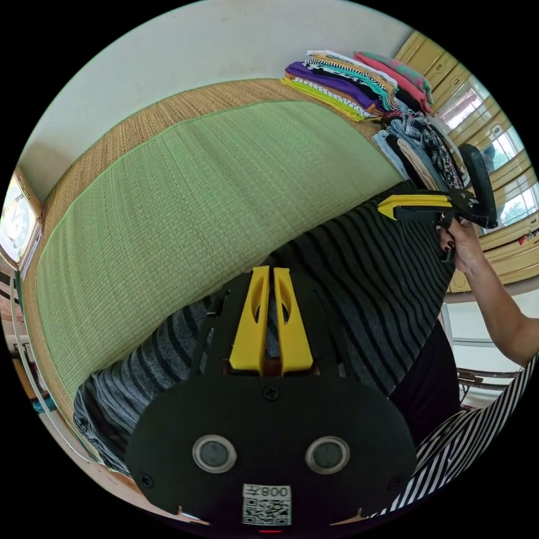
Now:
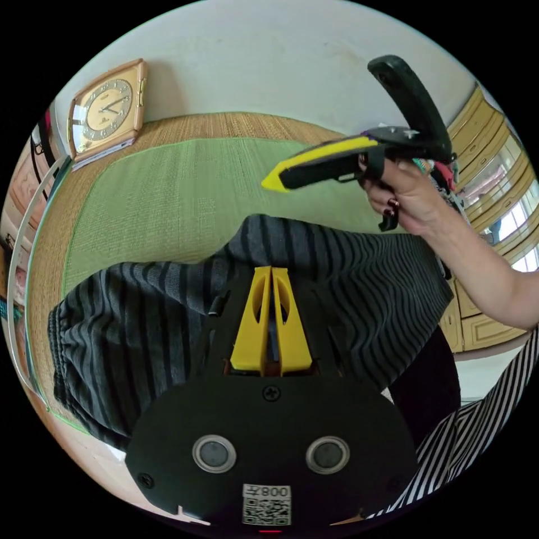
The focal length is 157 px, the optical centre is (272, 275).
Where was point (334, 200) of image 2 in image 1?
[218, 191]
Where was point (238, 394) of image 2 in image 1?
on the gripper
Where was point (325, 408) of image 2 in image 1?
on the gripper
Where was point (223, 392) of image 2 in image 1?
on the gripper
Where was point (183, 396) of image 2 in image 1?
on the gripper
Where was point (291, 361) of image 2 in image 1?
on the gripper
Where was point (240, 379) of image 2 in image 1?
on the gripper
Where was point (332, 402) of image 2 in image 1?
on the gripper
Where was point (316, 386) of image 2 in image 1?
on the gripper
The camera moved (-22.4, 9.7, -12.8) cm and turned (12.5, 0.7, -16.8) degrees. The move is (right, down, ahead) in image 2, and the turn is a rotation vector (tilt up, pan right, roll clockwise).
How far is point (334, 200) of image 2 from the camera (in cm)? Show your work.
In image 1: (218, 191)
Lens distortion: too large to triangulate
Depth ≈ 38.2 cm
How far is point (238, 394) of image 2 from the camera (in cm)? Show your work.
In image 1: it moves with the camera, so can't triangulate
Depth ≈ 4.6 cm
